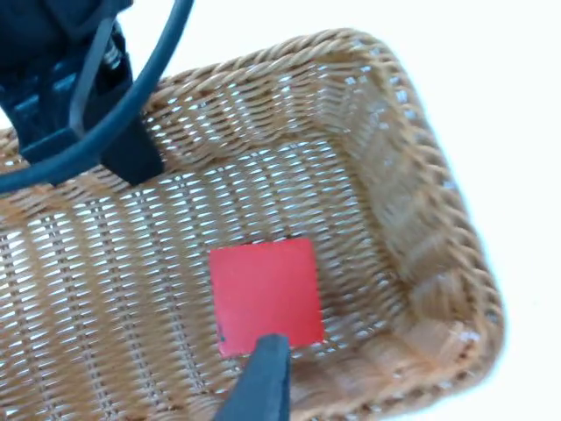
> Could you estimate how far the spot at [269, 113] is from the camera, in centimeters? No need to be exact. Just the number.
37
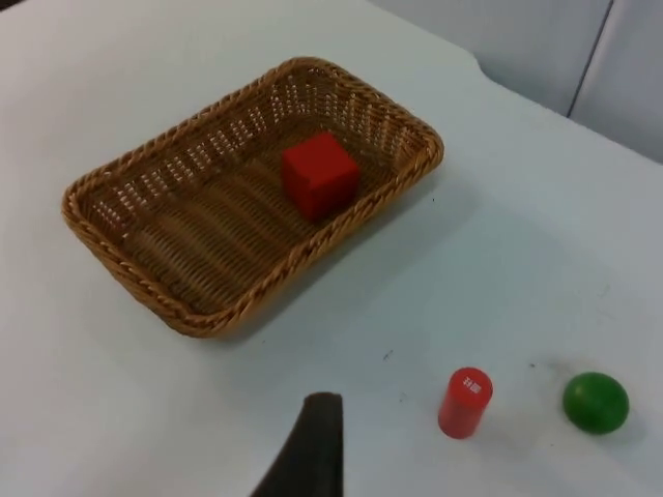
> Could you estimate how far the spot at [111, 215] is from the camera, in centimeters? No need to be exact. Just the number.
53
